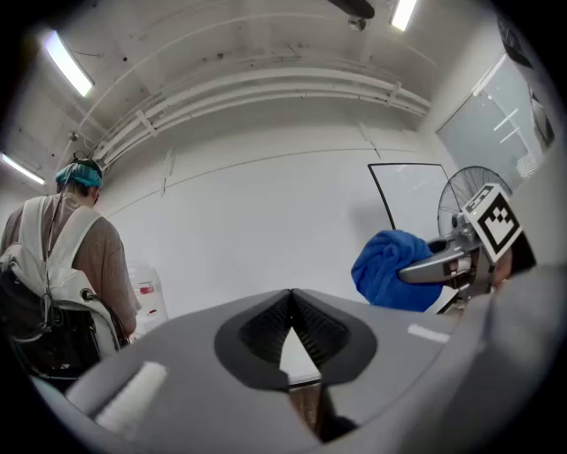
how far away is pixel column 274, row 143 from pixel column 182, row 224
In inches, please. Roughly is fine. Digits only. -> 48
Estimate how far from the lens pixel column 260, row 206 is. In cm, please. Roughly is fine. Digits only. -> 110
